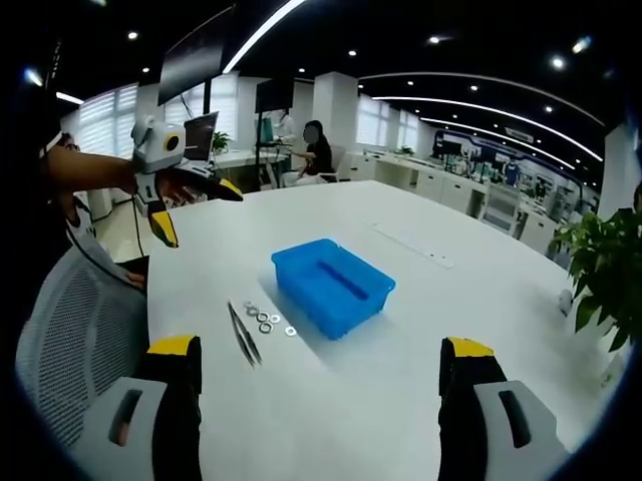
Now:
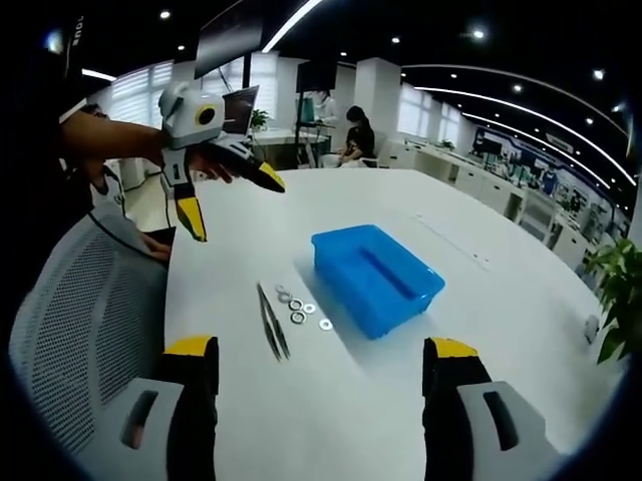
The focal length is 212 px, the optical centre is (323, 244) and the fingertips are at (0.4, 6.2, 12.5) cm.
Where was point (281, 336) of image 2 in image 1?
[253, 345]
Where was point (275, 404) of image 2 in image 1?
[253, 403]
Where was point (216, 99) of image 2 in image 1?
[179, 128]
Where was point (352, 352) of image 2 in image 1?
[316, 353]
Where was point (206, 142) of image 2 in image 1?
[171, 167]
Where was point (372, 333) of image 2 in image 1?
[333, 334]
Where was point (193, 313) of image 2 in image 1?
[171, 326]
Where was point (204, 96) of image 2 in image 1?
[169, 126]
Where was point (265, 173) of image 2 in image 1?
[227, 188]
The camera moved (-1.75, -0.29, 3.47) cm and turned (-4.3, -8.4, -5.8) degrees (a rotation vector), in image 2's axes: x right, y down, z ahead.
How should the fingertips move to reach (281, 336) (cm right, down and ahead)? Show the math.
Same point in image 1: (253, 345)
Lens distortion: too large to triangulate
Depth ≈ 22.2 cm
Right of the camera ≈ -4.7 cm
Down from the camera ≈ 10.5 cm
From the fingertips = (right, down, depth) - fingertips = (-4.7, 10.5, 22.2) - (0.4, 6.2, 12.5) = (-5.1, 4.3, 9.7) cm
If I closed now, would that point be between the fingertips? no
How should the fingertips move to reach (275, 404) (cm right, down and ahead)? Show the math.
Same point in image 1: (253, 403)
Lens distortion: too large to triangulate
Depth ≈ 15.5 cm
Right of the camera ≈ -4.5 cm
Down from the camera ≈ 15.1 cm
From the fingertips = (right, down, depth) - fingertips = (-4.5, 15.1, 15.5) - (0.4, 6.2, 12.5) = (-4.9, 8.9, 3.0) cm
If I closed now, would that point be between the fingertips? no
